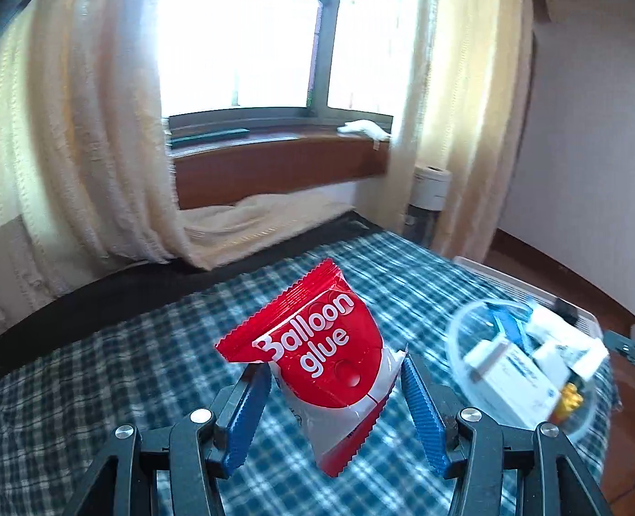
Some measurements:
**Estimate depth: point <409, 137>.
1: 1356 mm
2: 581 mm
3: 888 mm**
2

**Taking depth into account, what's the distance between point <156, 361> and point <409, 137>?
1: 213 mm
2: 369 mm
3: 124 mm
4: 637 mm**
4

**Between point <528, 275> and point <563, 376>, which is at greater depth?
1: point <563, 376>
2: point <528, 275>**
2

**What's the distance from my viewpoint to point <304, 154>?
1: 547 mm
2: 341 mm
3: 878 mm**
1

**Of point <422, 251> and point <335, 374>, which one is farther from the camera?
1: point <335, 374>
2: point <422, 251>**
2

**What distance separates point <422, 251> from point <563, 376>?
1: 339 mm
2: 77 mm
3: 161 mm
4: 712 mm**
1

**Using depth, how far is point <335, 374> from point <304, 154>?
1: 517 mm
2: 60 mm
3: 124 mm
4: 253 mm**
1

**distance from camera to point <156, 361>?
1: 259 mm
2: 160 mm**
1

